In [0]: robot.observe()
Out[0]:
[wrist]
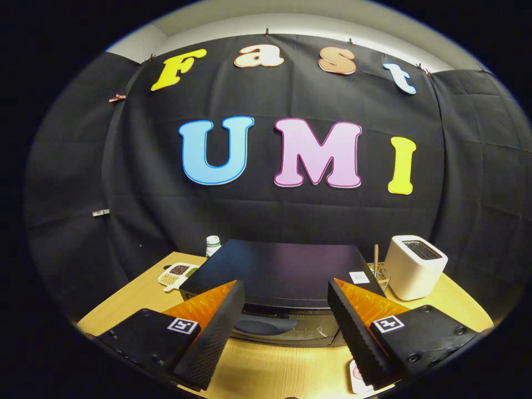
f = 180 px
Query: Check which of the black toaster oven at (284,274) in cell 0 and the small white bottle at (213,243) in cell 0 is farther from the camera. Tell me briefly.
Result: Probably the small white bottle.
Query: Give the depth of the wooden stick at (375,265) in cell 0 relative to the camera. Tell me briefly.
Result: The camera is 44.0 centimetres from the wooden stick at (375,265) in cell 0.
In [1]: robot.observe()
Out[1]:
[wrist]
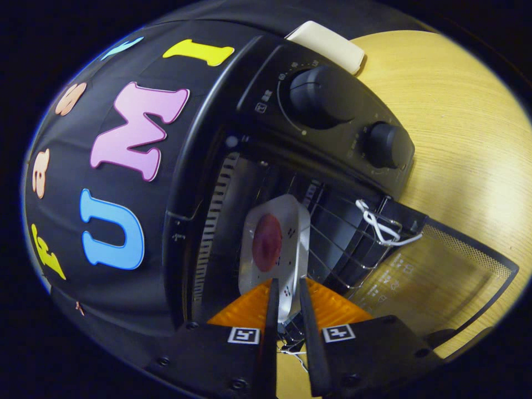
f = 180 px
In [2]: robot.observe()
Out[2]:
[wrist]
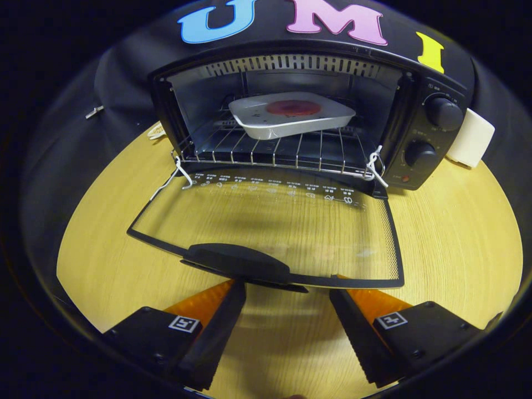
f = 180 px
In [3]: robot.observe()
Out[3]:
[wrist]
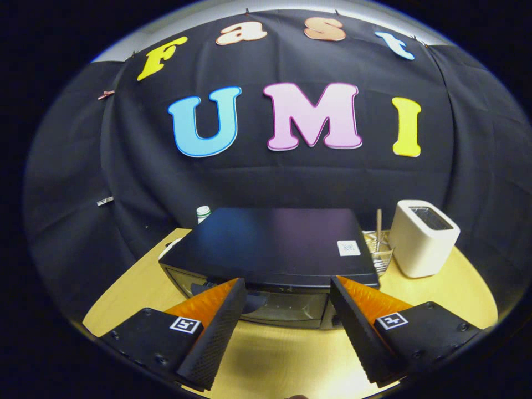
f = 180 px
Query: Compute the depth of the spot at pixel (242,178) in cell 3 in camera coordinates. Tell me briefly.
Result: Close to 72.2 centimetres.
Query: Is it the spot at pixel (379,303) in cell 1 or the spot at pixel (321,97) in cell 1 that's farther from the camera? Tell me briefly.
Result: Farther: the spot at pixel (379,303) in cell 1
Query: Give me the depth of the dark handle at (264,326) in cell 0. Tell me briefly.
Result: Depth: 18.0 centimetres.
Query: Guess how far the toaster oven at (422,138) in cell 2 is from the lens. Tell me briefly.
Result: Around 11.5 centimetres.
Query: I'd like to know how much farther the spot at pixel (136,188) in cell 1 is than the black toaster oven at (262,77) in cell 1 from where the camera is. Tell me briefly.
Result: 44.6 centimetres behind.
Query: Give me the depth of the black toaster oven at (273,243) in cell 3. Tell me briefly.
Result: Around 26.8 centimetres.
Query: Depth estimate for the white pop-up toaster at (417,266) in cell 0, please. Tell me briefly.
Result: It's about 30.1 centimetres away.
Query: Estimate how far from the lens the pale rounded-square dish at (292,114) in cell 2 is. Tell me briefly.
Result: Somewhere near 19.8 centimetres.
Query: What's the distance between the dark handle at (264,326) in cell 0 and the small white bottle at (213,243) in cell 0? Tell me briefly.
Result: About 29.1 centimetres apart.
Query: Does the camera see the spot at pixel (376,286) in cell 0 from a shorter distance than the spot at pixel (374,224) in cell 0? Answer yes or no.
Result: yes
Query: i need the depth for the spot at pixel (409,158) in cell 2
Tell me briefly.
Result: 13.5 centimetres.
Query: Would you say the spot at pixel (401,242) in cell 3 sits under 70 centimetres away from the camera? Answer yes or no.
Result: yes
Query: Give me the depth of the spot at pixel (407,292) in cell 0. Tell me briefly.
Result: Estimated at 31.1 centimetres.
